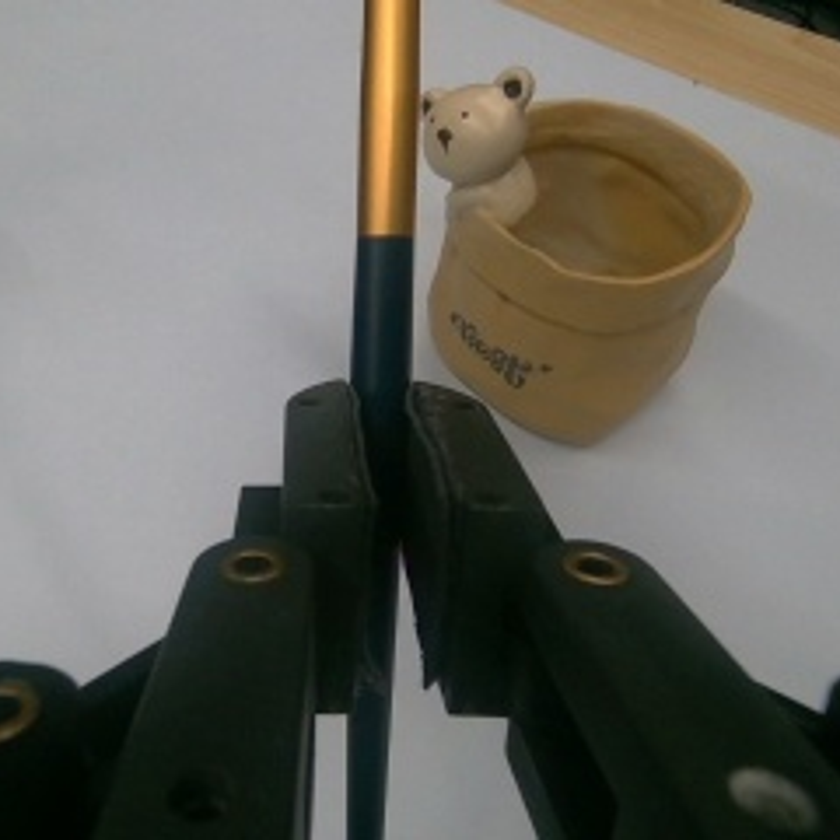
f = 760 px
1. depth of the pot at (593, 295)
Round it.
Close to 0.19 m.
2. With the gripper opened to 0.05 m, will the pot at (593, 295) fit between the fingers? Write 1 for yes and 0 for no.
0
